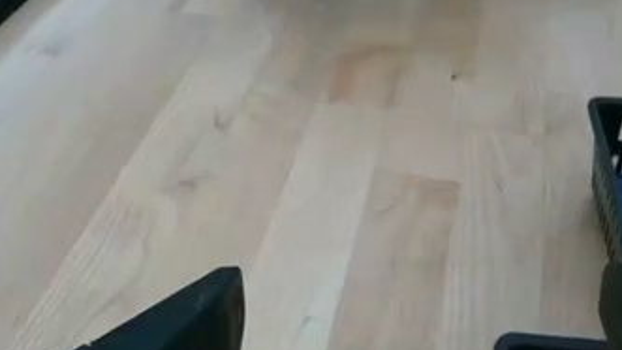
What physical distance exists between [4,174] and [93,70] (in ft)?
0.317

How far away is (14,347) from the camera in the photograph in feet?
0.933

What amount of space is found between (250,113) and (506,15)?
0.673 ft

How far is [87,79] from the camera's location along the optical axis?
415mm

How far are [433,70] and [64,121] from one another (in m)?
0.235

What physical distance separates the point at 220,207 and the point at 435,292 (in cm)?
12.2

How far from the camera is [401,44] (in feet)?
1.383

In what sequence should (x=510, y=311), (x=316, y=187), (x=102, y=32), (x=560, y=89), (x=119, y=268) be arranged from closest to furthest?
(x=510, y=311) < (x=119, y=268) < (x=316, y=187) < (x=560, y=89) < (x=102, y=32)

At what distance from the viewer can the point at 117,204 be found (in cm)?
33.9

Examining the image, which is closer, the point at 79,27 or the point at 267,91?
the point at 267,91

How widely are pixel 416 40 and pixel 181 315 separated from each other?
36.9 cm

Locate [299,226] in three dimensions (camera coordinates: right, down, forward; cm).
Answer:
(-0.5, 2.7, 31.9)

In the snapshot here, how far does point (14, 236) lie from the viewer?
32.9 centimetres

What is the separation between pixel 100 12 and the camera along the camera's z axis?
471mm

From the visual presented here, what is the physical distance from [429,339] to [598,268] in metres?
0.094

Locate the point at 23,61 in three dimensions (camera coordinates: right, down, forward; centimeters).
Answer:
(-19.6, -7.8, 43.5)

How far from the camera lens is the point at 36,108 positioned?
39.9 cm

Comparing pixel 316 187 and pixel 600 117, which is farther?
pixel 316 187

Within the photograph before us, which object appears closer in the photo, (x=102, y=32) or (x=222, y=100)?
(x=222, y=100)

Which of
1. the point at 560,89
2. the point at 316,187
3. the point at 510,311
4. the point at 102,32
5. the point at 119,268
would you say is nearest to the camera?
the point at 510,311

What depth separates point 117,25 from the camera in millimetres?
458

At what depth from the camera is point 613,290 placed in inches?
3.87

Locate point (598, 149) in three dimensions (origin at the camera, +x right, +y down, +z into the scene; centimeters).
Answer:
(13.5, -1.2, 27.4)
